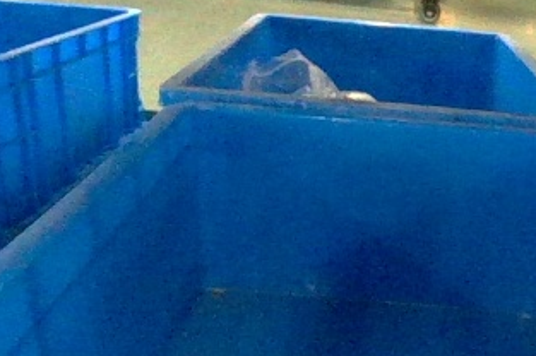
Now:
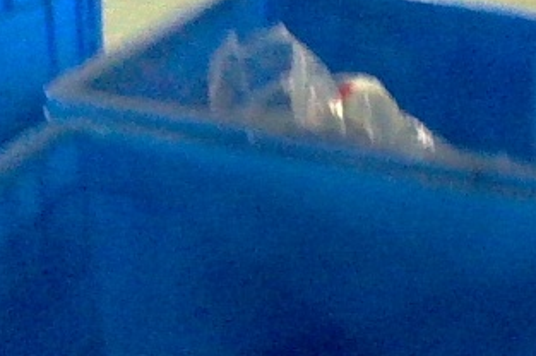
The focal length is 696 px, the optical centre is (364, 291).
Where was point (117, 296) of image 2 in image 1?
[213, 229]
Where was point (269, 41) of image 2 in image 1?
[287, 62]
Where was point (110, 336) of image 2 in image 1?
[208, 260]
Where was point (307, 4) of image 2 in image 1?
[305, 39]
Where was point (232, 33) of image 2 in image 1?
[252, 60]
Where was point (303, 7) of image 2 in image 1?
[303, 42]
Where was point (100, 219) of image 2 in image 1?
[203, 171]
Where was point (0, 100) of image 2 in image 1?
[79, 123]
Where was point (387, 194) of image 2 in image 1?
[400, 134]
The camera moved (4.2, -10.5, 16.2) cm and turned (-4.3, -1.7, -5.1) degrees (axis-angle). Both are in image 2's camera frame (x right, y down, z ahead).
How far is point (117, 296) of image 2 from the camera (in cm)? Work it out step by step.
Match in image 1: (213, 229)
Lens distortion: small
Corrected for the turn = (213, 229) rotated by (4.3, 1.7, 5.1) degrees = (241, 164)
Parallax in y = 164 - 296 = -132 px
Pixels from centre = 164 - 291 = -127 px
Depth = (focal length * move down - pixels from centre * move ahead) / parallax = (696 * (-10.5) - (-127) * 16.2) / (-132) = (-7308 - (-2057.4)) / (-132) = -5250.6 / (-132) = 39.8 cm
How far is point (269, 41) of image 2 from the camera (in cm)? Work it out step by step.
Match in image 1: (287, 62)
Lens distortion: small
Corrected for the turn = (287, 62) rotated by (4.3, 1.7, 5.1) degrees = (329, -2)
Parallax in x = 329 - 269 = 60 px
Pixels from centre = 329 - 364 = -35 px
Depth = (focal length * move right - pixels from centre * move ahead) / parallax = (696 * 4.2 - (-35) * 16.2) / 60 = (2923.2 - (-567)) / 60 = 3490.2 / 60 = 58.2 cm
